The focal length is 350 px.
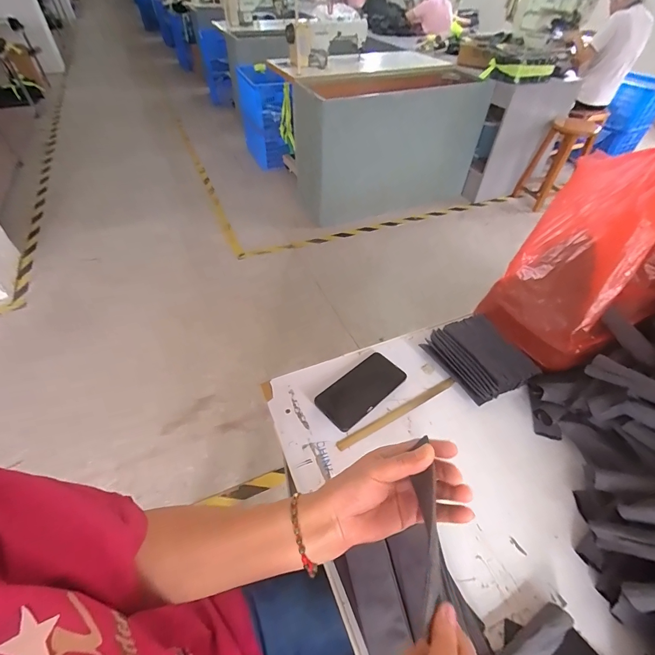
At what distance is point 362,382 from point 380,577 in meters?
0.290

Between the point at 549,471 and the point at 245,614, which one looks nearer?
the point at 245,614

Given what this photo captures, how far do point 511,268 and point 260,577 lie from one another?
0.614 meters

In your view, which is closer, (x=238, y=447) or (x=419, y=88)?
(x=238, y=447)

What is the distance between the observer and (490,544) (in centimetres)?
46.5

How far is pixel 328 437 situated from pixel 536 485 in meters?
0.319

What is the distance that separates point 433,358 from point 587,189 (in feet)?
1.189

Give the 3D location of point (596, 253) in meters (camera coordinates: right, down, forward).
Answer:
(0.434, -0.119, 0.559)

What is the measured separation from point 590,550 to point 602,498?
2.87 inches

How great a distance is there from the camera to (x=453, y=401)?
61.1 cm

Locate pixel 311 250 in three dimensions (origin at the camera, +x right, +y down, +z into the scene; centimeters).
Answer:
(-10.6, -50.0, 224.1)

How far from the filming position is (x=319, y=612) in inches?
17.65

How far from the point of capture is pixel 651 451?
45.7 cm

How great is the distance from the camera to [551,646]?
378mm

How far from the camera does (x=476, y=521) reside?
0.482 m

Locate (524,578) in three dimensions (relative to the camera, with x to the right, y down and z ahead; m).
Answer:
(0.252, 0.321, 0.443)

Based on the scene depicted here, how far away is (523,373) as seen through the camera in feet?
2.011

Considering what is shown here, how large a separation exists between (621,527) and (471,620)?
220mm

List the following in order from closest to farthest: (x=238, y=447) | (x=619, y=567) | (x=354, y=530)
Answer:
(x=354, y=530)
(x=619, y=567)
(x=238, y=447)

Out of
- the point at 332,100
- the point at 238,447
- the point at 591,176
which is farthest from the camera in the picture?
the point at 332,100

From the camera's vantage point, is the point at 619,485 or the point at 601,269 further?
the point at 601,269

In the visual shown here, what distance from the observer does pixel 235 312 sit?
2104 millimetres

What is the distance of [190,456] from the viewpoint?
1.351 meters
